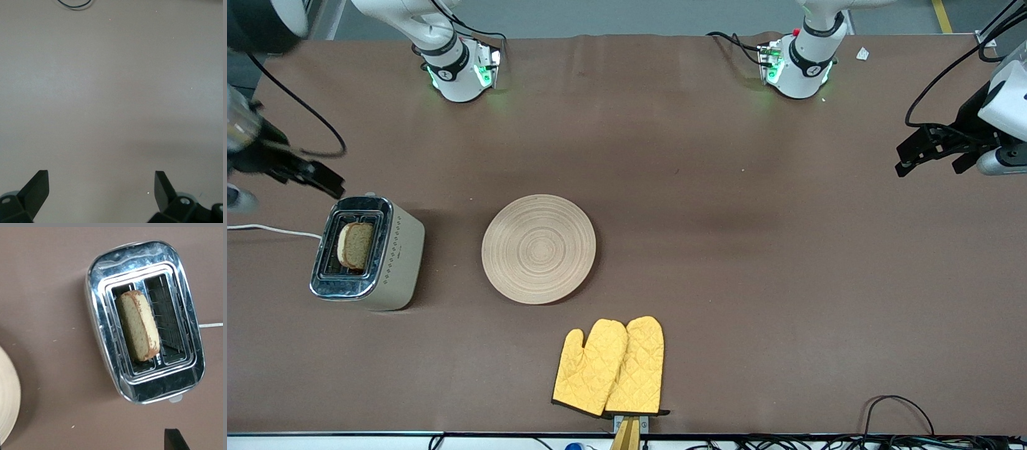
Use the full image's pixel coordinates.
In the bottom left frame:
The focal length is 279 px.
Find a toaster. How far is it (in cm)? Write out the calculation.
Position in the image: (110, 340)
Edge pixels: (124, 245), (167, 397)
Span in the image = sqrt((167 - 124)^2 + (397 - 245)^2) = 158 px
Real span ≈ 24.4 cm
Depth = focal length * real span / span in the image = 279 * 24.4 / 158 = 43.1 cm
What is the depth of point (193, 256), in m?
0.598
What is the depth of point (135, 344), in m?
0.424
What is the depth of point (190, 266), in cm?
59.8
